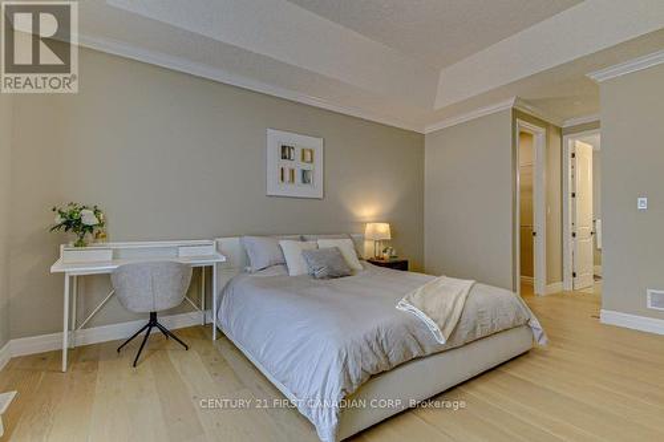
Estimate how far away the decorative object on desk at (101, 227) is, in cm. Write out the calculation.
Edge pixels: (101, 211), (101, 242)
Physical size ~ 27.8 cm
Size in the image = 242 - 211 = 31 px
Focal length ~ 310 px
Depth = focal length * physical size / size in the image = 310 * 27.8 / 31 = 278.0 cm
